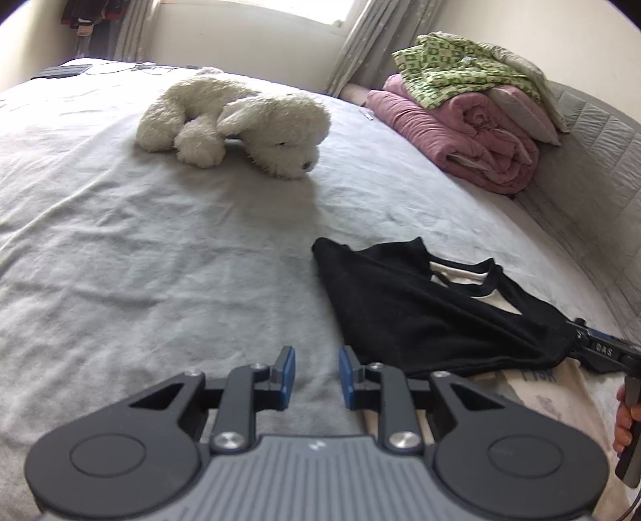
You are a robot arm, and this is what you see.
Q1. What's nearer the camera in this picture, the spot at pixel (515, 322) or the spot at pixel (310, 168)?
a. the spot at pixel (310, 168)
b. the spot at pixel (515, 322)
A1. b.

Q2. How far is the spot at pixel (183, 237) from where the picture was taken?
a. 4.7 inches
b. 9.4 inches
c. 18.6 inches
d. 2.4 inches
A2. b.

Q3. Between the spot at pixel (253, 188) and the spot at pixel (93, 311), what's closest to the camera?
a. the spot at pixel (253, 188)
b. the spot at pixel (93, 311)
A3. b.

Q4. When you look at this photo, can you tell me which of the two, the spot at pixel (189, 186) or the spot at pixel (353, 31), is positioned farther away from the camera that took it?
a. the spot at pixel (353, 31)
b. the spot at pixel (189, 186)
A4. a.

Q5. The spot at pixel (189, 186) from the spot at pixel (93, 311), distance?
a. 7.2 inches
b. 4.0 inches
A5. a.

